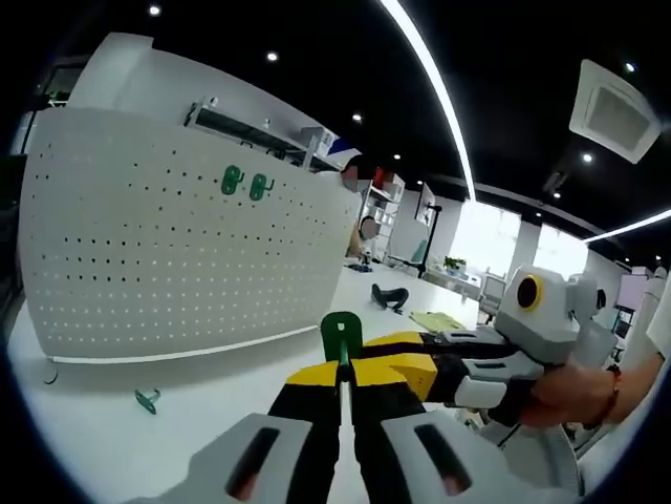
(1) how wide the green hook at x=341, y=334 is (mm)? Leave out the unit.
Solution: 25
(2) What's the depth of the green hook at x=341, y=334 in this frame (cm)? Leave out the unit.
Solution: 13.2
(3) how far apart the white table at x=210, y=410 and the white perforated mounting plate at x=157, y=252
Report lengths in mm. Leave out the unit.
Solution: 239
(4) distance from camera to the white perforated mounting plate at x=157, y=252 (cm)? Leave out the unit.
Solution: 23.5
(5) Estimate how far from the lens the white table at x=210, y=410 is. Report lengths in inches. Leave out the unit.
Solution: 8.8
